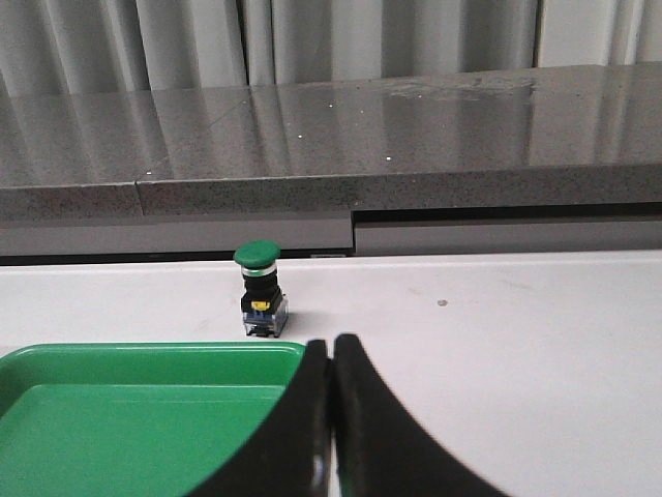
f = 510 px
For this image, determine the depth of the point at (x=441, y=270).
52.2 centimetres
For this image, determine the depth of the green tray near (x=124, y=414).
36.8 centimetres
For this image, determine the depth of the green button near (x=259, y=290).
42.0 centimetres
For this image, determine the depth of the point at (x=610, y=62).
96.9 centimetres
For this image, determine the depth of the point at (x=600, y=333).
41.5 centimetres
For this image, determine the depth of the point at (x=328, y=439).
7.7 centimetres
